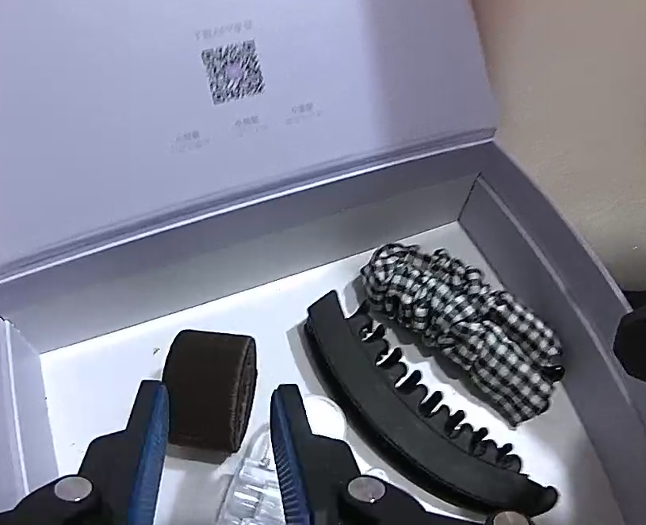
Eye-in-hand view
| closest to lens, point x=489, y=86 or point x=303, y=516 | Point x=303, y=516. |
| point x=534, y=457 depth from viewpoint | 18.0 cm. |
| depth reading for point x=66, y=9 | 12.8 cm. |
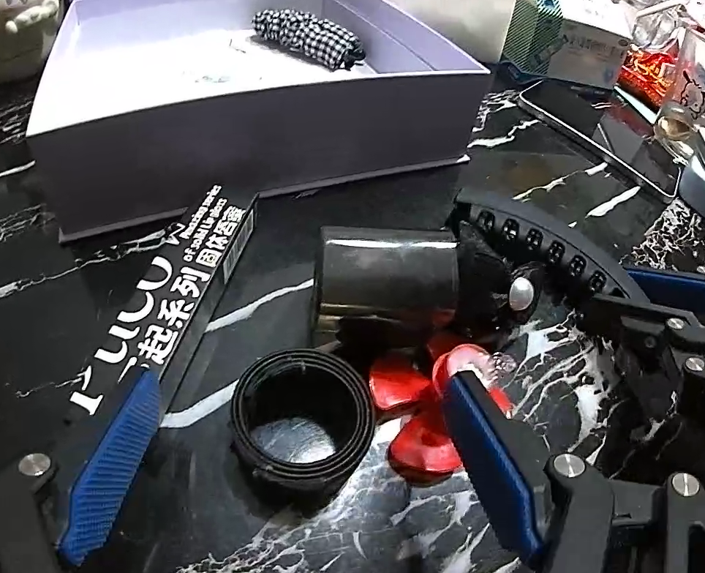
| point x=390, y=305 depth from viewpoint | 13.4 cm. |
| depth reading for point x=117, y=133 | 15.0 cm. |
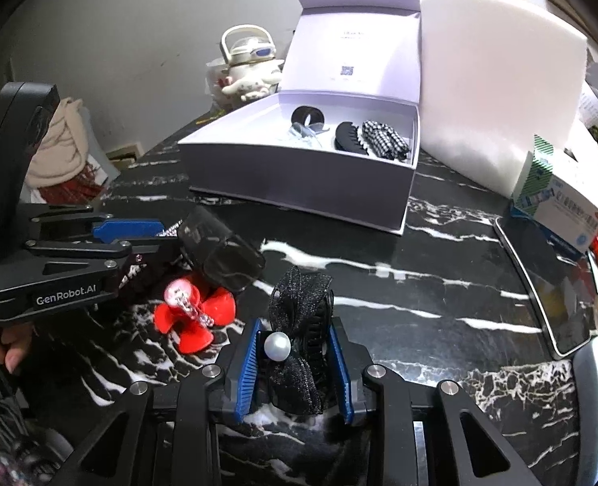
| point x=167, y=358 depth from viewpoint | 12.2 cm. |
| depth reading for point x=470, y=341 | 11.5 cm. |
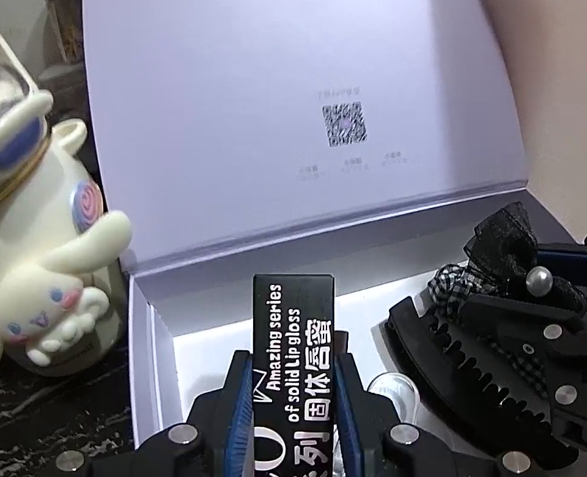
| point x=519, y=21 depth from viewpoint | 15.8 cm. |
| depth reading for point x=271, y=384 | 10.5 cm. |
